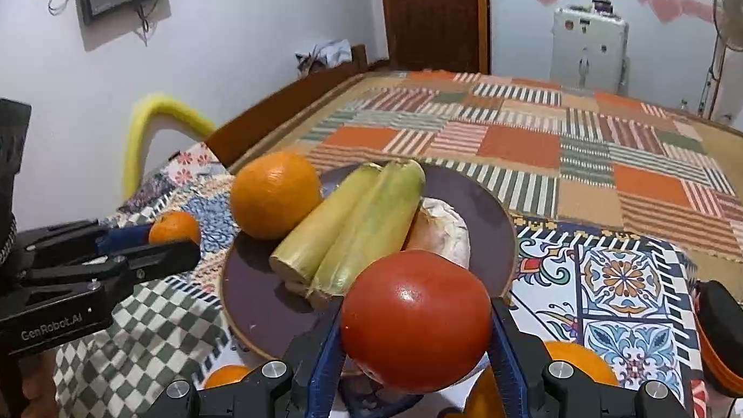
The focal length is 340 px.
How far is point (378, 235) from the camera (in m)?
0.179
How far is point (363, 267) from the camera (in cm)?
16.4
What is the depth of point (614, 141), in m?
0.723
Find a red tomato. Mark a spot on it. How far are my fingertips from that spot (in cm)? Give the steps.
Where the fingertips would meet: at (416, 317), depth ≈ 12.9 cm
Red tomato: at (416, 326), depth ≈ 9.2 cm
Forward = object depth − fingertip depth = 9.2 − 12.9 = -3.7 cm
Right of the fingertips ≈ 0.0 cm
Down from the fingertips ≈ -0.8 cm
Straight-line distance = √(forward² + right² + down²) = √((-3.7)² + 0.0² + (-0.8)²) = 3.8 cm
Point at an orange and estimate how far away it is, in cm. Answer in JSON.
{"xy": [277, 189], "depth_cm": 19.8}
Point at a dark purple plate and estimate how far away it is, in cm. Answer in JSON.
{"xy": [265, 314], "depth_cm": 18.1}
